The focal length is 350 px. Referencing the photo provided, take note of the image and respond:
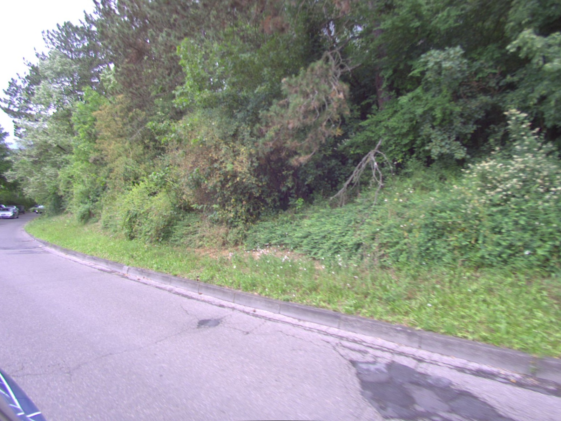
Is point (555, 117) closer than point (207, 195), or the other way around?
point (555, 117)

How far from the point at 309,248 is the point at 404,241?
6.14 ft

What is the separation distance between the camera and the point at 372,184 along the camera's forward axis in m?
7.65

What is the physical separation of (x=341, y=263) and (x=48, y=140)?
2963 cm

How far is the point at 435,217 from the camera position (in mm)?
5434

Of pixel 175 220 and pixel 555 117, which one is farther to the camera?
pixel 175 220

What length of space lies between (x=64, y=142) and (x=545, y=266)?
33011 mm

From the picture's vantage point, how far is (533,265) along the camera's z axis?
4.46m

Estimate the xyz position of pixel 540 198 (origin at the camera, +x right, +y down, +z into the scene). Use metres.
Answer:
(3.58, -0.16, 4.79)

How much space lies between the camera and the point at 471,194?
5344 mm

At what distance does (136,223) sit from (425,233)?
7585mm

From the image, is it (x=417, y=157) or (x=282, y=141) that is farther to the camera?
(x=417, y=157)

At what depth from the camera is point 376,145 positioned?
814 centimetres

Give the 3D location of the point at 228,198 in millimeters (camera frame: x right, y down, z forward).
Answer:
(-1221, -272, 8243)

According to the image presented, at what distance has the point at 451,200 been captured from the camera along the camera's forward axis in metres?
5.61

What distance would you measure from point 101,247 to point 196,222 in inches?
177

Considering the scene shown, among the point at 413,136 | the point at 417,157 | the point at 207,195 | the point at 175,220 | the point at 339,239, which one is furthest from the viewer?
the point at 175,220

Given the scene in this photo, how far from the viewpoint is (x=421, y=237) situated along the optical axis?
5.20 meters

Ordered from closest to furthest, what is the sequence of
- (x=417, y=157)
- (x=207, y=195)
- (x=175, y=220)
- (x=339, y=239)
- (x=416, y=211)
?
1. (x=416, y=211)
2. (x=339, y=239)
3. (x=417, y=157)
4. (x=207, y=195)
5. (x=175, y=220)

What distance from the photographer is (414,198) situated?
5.85m

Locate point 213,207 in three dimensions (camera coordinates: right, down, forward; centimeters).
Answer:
(-180, -7, 934)

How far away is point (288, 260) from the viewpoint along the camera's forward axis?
6390 millimetres

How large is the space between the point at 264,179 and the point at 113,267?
4.50 meters
